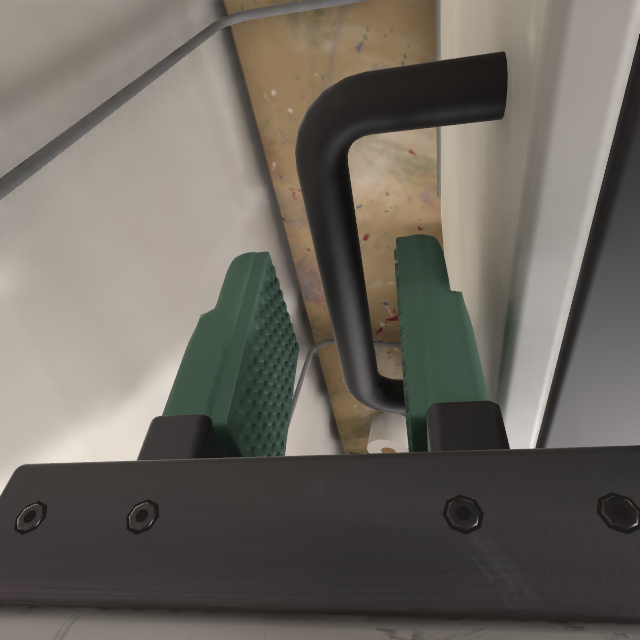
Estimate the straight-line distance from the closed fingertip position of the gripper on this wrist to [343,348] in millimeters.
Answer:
19

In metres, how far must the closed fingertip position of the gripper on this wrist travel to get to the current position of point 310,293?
0.583

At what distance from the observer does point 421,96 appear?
0.090m

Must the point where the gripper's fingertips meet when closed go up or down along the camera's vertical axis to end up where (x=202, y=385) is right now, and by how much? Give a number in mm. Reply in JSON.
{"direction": "down", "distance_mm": 18}

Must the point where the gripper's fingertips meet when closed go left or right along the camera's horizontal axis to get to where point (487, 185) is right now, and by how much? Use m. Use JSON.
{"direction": "right", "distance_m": 0.035}

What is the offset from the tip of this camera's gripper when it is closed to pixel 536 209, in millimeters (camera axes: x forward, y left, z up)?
(-54, -29, 12)

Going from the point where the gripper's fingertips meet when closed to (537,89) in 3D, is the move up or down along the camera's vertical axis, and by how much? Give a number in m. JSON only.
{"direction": "up", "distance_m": 0.026}

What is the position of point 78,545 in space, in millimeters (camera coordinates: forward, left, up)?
(65, 33, -31)

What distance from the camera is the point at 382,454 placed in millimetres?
67

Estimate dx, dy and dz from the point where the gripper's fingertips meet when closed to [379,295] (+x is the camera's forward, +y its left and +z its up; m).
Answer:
(0.553, -0.080, 0.030)

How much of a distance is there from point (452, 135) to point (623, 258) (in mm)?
175

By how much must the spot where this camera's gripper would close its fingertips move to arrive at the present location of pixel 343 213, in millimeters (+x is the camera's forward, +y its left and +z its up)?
(-19, 0, 19)

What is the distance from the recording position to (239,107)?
0.526 meters

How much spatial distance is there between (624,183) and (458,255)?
5.95 inches

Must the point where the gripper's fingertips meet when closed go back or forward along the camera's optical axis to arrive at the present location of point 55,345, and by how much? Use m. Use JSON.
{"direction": "forward", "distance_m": 0.166}

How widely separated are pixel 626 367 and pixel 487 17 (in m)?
0.084

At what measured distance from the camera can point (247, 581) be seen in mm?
58

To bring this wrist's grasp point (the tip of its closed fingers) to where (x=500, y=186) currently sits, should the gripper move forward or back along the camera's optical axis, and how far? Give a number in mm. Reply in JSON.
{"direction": "back", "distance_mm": 33}

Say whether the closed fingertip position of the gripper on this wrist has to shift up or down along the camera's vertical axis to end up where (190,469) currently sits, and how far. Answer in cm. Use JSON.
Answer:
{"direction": "down", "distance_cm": 2.8}

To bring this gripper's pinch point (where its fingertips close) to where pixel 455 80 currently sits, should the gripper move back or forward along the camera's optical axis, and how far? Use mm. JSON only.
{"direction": "back", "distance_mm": 43}
